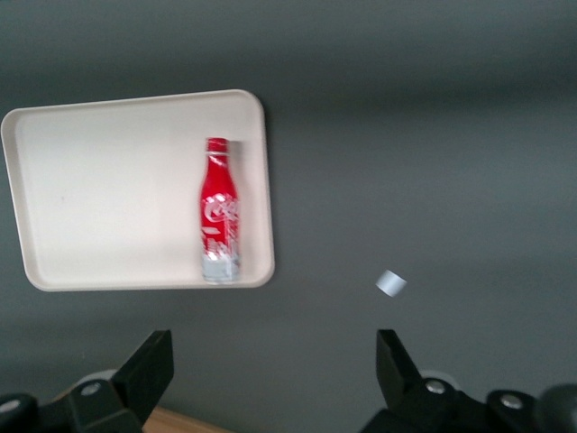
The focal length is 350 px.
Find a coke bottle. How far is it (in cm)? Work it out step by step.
Position in the image: (219, 198)
Edges: (218, 138), (220, 282)
Size in pixels = √((220 − 218)² + (282 − 138)²) = 144 px
Physical size ≈ 19.6 cm
Depth = focal length × physical size ÷ size in pixels = 350 × 19.6 ÷ 144 = 47.6 cm
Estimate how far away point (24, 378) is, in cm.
54.6
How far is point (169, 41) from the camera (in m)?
0.47
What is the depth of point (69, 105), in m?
0.49
